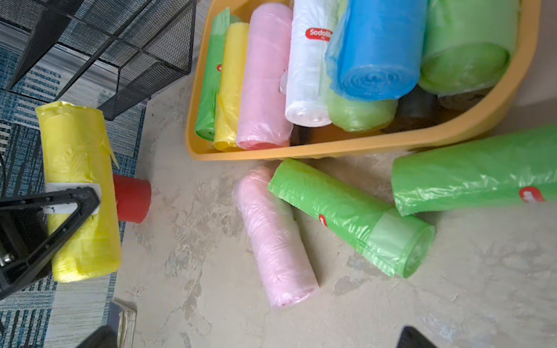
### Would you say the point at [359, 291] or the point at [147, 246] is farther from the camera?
point at [147, 246]

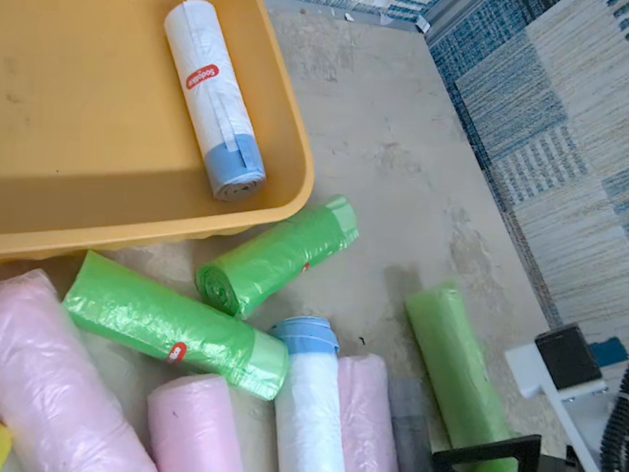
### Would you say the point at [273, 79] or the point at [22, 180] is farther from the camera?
point at [273, 79]

